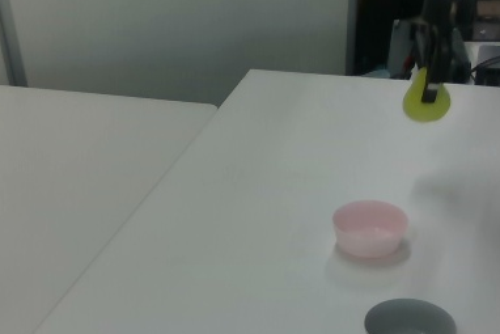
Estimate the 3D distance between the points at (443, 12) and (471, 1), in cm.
4.7
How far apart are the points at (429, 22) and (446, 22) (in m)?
0.03
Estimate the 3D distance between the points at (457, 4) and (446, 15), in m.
0.02
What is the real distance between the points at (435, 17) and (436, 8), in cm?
1.4
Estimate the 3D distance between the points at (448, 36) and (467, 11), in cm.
4.5
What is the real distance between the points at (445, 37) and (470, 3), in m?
0.06
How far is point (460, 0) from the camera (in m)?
1.22
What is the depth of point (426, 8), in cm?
124.5
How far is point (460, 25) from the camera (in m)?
1.24
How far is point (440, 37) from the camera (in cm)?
124.6
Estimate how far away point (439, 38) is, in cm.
124.8
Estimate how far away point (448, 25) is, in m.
1.23
